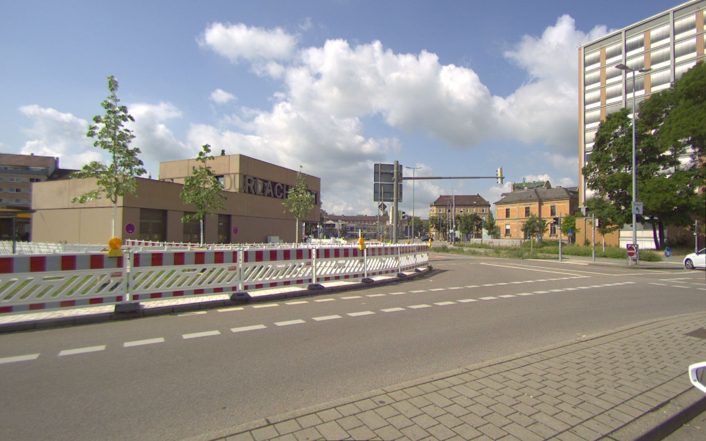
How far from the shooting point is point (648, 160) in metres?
38.0

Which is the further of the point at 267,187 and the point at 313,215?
the point at 313,215

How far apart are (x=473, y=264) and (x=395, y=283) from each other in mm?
8139

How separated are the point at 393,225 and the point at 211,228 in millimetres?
13098

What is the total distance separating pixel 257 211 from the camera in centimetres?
3059

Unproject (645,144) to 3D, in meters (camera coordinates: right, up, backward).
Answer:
(30.65, 7.97, -38.25)

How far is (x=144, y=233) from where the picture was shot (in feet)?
68.6

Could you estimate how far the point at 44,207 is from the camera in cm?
2298

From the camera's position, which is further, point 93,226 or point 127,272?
point 93,226

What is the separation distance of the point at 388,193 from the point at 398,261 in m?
10.8

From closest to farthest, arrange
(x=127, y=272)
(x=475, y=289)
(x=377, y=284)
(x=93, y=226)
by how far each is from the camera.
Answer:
(x=475, y=289) → (x=377, y=284) → (x=127, y=272) → (x=93, y=226)

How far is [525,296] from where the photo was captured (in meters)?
8.44

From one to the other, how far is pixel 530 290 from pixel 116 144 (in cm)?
1240

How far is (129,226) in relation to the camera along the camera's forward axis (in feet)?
67.1

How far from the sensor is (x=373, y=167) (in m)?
23.4

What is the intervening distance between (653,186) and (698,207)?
13.8 ft

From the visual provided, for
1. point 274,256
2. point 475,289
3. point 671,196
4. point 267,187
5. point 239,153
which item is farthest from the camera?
point 671,196

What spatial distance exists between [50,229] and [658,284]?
1197 inches

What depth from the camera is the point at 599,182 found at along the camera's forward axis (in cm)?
4451

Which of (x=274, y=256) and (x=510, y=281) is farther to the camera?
(x=510, y=281)

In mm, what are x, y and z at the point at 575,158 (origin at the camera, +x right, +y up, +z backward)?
(43310, 12173, -71338)

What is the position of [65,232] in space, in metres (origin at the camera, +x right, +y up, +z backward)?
(-17.63, -0.56, -21.97)

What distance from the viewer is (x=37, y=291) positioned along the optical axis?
10.2m
